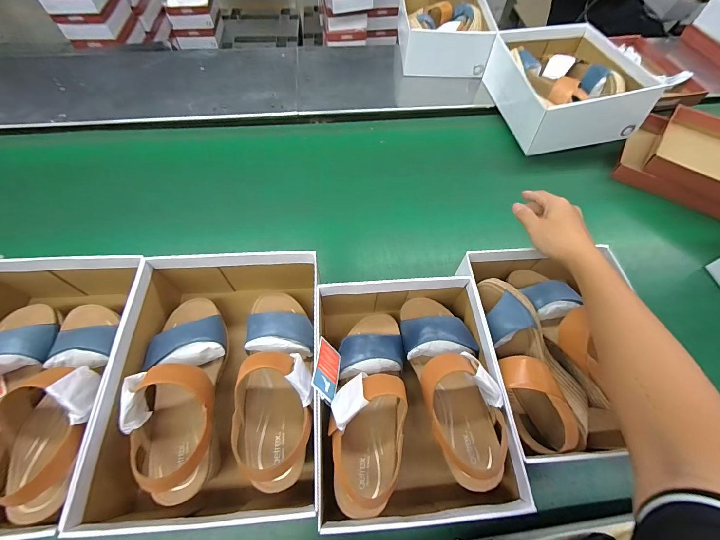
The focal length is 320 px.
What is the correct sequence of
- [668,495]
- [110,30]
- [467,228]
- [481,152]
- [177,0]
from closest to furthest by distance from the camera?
1. [668,495]
2. [467,228]
3. [481,152]
4. [110,30]
5. [177,0]

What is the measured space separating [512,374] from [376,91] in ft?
2.402

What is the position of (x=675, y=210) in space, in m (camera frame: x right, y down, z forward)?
(0.624, -0.118, 0.629)

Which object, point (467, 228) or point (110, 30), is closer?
point (467, 228)

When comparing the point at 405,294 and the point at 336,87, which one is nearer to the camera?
the point at 405,294

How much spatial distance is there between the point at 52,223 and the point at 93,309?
770mm

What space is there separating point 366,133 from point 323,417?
2.017 ft

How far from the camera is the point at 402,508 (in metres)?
0.368

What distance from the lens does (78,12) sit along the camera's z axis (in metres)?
1.350

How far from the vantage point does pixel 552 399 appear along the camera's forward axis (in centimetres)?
36.1

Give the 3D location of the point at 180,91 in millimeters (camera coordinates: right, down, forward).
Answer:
(-438, -435, 778)

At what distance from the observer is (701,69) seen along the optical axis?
953 mm

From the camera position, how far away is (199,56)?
33.61 inches

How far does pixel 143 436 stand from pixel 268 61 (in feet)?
2.965

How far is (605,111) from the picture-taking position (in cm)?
62.8

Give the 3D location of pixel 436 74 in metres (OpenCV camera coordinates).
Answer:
(0.199, -0.510, 0.833)

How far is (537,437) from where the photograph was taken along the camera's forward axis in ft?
1.348

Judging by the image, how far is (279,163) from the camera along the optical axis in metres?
0.661

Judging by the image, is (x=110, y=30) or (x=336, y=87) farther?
(x=110, y=30)

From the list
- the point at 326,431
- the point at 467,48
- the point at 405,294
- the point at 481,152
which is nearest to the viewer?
the point at 326,431

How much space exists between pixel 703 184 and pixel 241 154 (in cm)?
88.8

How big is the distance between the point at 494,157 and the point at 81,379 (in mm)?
786

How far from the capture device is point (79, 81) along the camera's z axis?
78.8cm
